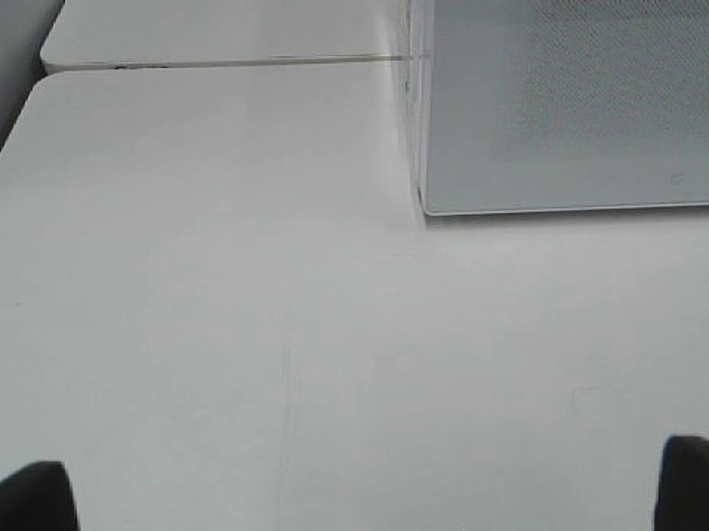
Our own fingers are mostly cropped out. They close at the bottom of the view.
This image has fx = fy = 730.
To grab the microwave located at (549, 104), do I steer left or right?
right
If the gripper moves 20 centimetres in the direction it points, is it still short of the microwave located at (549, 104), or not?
yep
